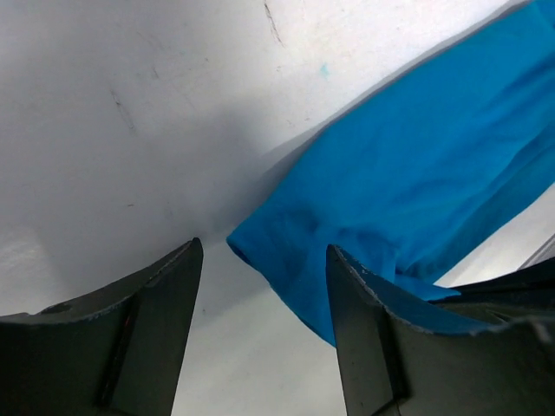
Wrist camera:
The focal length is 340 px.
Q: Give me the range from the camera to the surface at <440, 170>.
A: around 21.5 cm
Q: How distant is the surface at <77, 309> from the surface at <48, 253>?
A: around 6.1 cm
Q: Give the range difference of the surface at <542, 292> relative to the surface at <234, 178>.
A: around 6.8 cm
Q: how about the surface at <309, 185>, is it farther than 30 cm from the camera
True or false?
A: false
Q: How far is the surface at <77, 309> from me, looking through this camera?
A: around 7.3 cm
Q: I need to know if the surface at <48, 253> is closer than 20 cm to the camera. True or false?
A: true
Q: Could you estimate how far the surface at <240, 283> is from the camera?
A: around 17.8 cm
